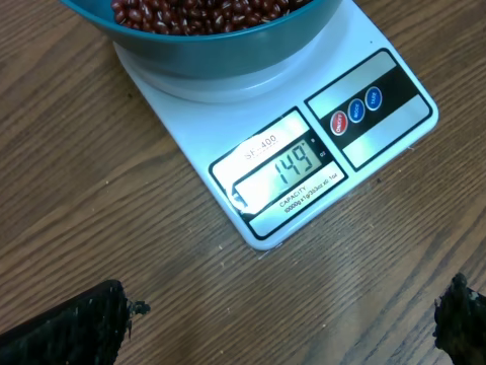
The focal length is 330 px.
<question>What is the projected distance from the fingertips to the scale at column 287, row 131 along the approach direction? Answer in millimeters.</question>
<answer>128</answer>
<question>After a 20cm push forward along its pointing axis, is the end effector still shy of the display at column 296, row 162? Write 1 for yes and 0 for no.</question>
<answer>0</answer>
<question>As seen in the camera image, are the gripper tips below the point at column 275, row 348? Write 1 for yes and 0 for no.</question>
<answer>0</answer>
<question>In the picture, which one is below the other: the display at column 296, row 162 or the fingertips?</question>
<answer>the fingertips</answer>
